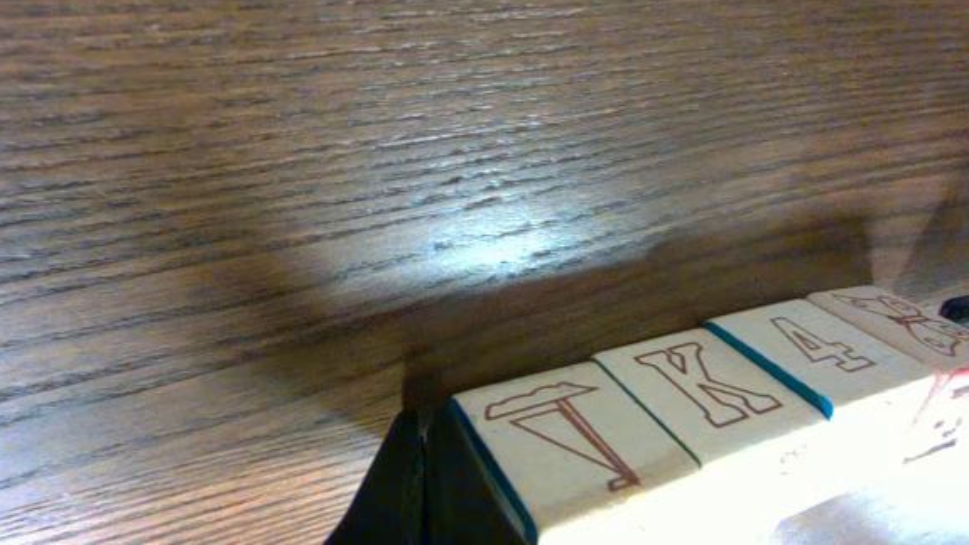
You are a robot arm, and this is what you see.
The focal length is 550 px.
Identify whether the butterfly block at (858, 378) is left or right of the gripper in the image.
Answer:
Right.
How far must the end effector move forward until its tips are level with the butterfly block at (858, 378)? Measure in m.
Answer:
~0.009 meters.
